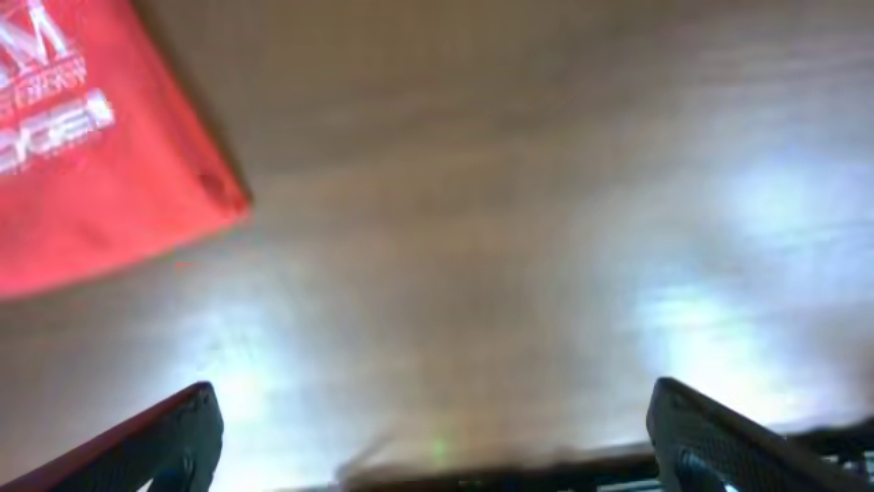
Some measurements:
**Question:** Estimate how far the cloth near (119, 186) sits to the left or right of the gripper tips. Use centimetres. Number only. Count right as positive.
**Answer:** -19.1

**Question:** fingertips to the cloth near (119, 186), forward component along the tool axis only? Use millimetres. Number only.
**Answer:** 182

